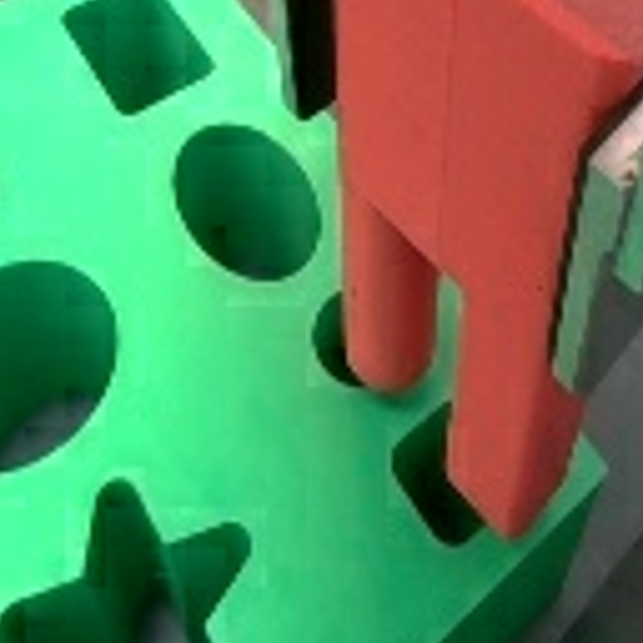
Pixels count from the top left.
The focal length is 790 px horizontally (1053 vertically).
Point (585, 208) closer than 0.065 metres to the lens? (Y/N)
N.

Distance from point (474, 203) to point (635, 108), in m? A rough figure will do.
0.03 metres.

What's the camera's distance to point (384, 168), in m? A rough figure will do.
0.15 metres.

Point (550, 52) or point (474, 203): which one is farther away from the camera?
Point (474, 203).

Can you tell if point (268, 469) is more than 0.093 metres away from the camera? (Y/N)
Y.

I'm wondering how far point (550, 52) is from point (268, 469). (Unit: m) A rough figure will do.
0.11 metres.

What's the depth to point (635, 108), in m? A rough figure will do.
0.11 metres.

